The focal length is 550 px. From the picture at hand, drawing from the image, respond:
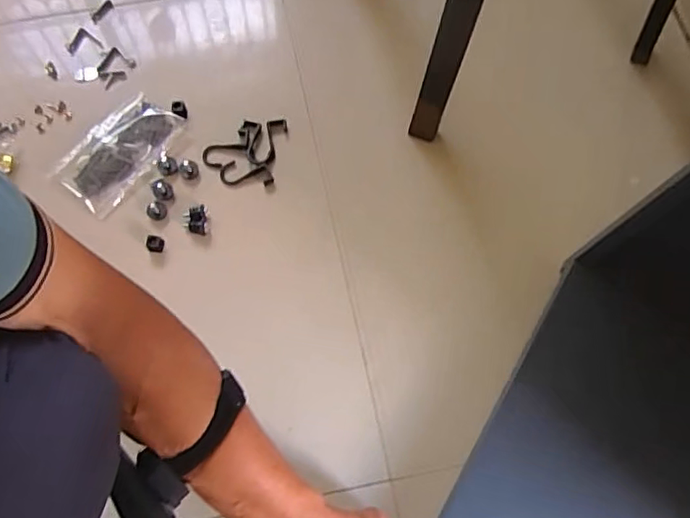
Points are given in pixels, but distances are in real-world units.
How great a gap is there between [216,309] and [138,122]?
9.16 inches

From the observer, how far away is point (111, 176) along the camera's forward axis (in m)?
0.592

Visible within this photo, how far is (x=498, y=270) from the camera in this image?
26.44 inches

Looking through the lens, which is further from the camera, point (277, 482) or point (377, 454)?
point (377, 454)

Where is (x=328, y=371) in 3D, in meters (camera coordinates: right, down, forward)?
(-0.017, 0.113, 0.543)

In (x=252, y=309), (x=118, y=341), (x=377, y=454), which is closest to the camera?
(x=118, y=341)

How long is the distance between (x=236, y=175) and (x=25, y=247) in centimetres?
34.1

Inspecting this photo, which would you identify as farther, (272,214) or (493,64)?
(493,64)

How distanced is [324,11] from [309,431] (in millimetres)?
535

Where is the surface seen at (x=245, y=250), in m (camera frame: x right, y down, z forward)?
(-0.106, -0.009, 0.582)

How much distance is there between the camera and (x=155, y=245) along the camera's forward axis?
1.843ft

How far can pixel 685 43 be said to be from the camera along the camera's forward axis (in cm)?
67.9

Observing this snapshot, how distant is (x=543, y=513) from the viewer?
19.31 inches

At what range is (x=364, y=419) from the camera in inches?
20.44

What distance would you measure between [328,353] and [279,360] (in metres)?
0.050

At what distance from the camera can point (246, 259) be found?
1.904 feet

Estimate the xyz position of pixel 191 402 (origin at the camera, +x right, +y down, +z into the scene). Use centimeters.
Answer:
(-10.1, 9.5, 35.3)

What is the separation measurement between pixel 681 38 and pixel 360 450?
0.607 m

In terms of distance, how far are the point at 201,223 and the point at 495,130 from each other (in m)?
0.418

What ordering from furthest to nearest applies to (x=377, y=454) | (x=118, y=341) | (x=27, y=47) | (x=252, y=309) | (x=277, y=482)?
(x=27, y=47), (x=252, y=309), (x=377, y=454), (x=277, y=482), (x=118, y=341)

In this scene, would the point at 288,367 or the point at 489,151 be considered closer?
the point at 288,367

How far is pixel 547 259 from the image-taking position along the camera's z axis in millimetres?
665

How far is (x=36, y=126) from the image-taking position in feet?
2.021
